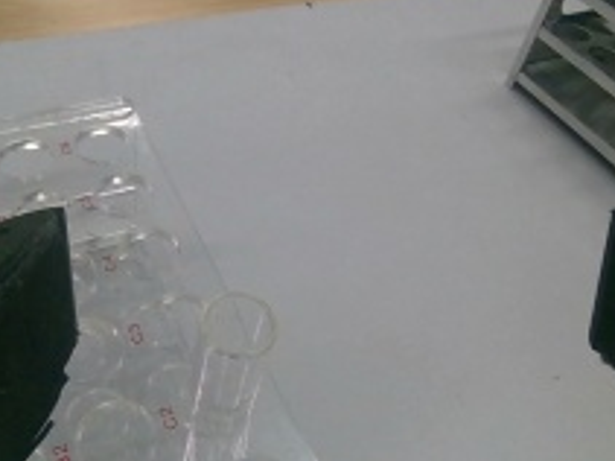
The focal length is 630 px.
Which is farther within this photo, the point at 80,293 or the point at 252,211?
the point at 252,211

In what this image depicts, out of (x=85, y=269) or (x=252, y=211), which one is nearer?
(x=85, y=269)

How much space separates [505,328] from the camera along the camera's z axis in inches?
10.58

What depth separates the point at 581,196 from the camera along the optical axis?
33.3 centimetres

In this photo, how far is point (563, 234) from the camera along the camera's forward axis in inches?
12.30

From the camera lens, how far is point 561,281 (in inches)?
11.48

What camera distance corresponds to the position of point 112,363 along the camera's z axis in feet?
0.500

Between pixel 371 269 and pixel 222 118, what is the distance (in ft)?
0.383

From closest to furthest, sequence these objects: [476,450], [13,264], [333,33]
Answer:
[13,264]
[476,450]
[333,33]

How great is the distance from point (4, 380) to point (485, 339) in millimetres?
221

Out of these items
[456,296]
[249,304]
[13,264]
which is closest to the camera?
[13,264]

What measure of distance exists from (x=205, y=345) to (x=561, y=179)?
0.246 meters

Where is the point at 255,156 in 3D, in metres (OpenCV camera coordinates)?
(-0.027, -0.037, 0.314)

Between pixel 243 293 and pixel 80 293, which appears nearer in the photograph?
pixel 80 293

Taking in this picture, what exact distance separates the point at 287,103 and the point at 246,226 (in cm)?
9.5

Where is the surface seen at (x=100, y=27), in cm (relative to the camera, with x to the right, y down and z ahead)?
(-13.4, -13.1, 40.1)

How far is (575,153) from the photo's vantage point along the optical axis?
0.357 m

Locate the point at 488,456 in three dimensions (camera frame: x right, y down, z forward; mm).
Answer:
(64, 80, 228)

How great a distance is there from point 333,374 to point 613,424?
0.355 ft

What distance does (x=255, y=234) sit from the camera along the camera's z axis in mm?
279

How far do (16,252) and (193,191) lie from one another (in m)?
0.215

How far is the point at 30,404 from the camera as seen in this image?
0.253 ft

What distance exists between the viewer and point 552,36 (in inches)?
14.02
